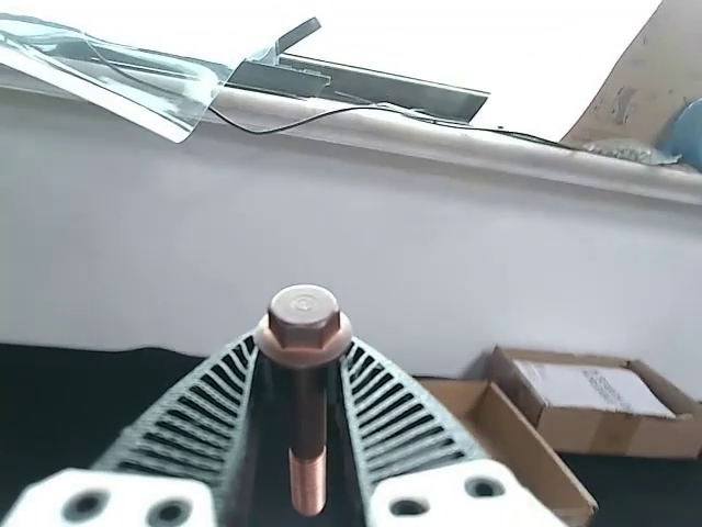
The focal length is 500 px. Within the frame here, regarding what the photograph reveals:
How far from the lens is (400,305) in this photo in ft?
1.669

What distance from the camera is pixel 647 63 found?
0.475 m

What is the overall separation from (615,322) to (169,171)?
505 millimetres

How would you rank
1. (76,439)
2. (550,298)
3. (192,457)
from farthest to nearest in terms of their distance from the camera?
(550,298) > (76,439) > (192,457)

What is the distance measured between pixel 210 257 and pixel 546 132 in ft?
1.156

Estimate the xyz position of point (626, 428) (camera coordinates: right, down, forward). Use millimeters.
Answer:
(304, 183, 531)

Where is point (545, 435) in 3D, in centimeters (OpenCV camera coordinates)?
(20.5, 18.0, 50.2)

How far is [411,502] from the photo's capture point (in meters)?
0.072

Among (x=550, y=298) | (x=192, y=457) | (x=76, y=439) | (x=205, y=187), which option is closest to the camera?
(x=192, y=457)

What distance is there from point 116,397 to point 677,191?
1.799ft

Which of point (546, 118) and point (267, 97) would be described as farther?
point (546, 118)

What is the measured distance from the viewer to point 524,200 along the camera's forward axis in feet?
1.619

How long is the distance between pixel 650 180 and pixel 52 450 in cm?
55.1

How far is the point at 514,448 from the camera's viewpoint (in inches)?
17.83

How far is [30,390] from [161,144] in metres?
0.214

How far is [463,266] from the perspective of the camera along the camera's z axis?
508 millimetres

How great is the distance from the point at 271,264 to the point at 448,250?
17.6 centimetres

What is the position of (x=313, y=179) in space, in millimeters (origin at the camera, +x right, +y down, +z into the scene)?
(-25, -69, 446)

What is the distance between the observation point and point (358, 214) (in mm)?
466

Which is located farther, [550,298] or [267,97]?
[550,298]

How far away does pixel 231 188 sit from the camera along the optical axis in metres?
0.435

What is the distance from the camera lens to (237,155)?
1.398ft

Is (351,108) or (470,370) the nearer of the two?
(351,108)
